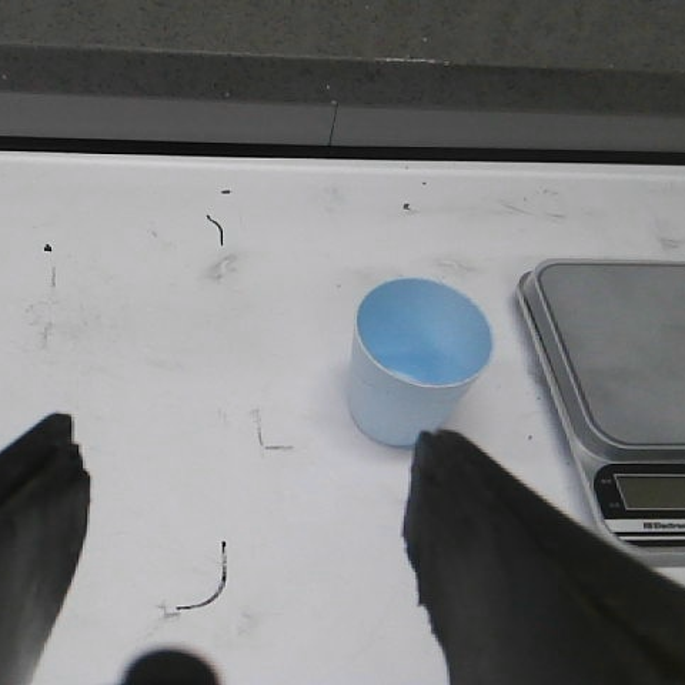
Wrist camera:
the cup seen at (421, 338) real width	7.2 centimeters
the cup seen at (421, 338) depth value	43.2 centimeters
